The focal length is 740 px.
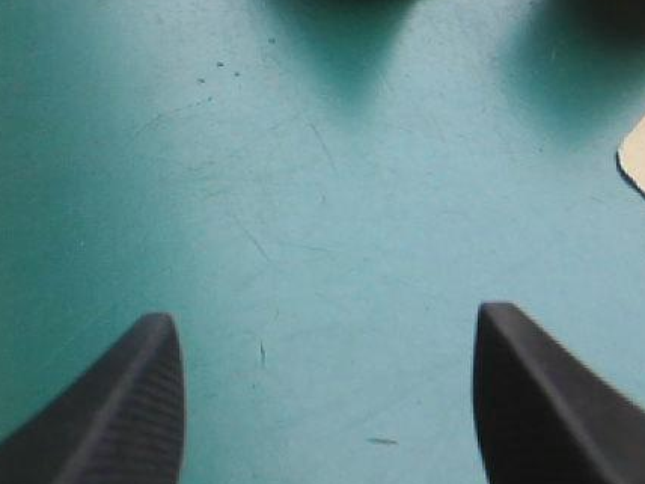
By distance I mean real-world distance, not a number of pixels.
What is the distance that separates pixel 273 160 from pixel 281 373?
9.6 centimetres

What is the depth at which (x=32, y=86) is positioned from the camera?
342 millimetres

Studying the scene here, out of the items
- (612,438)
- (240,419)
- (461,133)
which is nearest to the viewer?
(612,438)

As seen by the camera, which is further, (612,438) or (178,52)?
(178,52)

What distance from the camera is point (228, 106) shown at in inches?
13.26

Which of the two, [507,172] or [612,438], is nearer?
[612,438]

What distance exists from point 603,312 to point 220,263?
0.145 metres

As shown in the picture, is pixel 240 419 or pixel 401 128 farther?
pixel 401 128

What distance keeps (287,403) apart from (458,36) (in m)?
0.203

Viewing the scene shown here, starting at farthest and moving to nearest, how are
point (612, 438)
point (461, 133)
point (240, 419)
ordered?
point (461, 133) > point (240, 419) > point (612, 438)

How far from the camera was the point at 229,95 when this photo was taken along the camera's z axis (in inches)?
13.40

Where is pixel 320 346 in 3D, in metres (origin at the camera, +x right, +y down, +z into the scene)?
(-0.001, 0.037, 0.274)

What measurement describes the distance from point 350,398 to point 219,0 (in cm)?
22.1

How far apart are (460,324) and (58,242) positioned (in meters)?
0.159

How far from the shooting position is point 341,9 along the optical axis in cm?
37.4

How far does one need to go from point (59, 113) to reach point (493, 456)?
27.7 cm

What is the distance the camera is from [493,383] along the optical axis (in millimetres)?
109

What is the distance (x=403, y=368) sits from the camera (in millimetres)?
269

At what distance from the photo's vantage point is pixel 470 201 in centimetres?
30.9

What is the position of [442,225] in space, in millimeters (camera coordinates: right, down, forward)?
(48, -7, 302)

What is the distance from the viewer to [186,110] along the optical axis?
33.5 cm

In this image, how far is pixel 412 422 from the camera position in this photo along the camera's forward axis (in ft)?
0.851

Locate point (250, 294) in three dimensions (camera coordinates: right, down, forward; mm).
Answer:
(-27, 20, 285)
